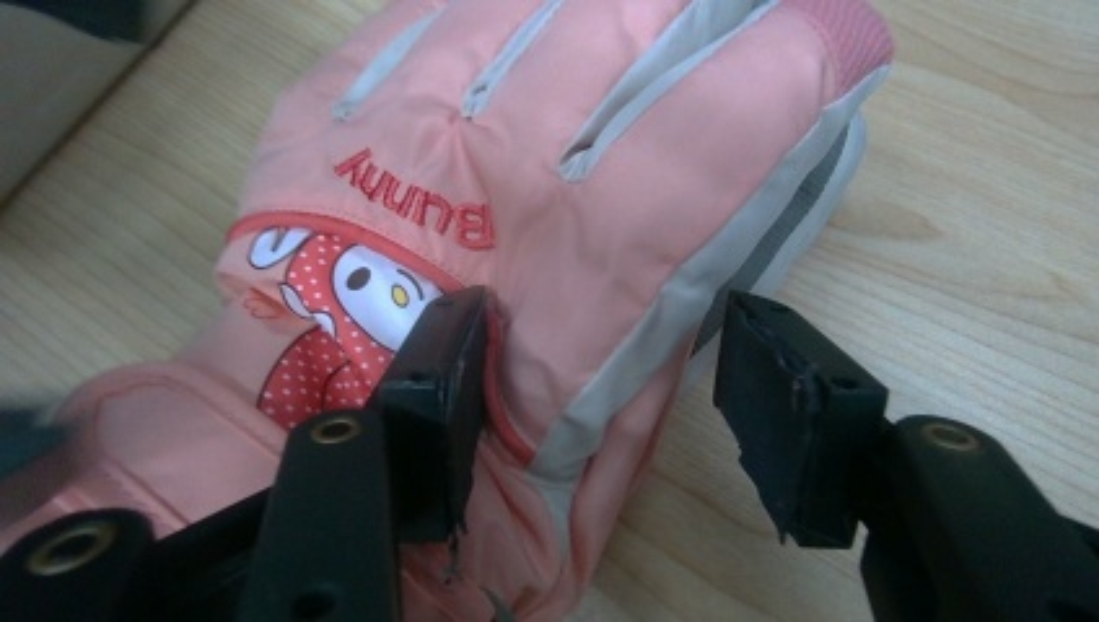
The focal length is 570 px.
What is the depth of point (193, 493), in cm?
7.3
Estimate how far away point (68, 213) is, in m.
0.191
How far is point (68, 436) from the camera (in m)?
0.079
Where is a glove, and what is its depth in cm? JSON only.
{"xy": [581, 154], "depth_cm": 7.9}
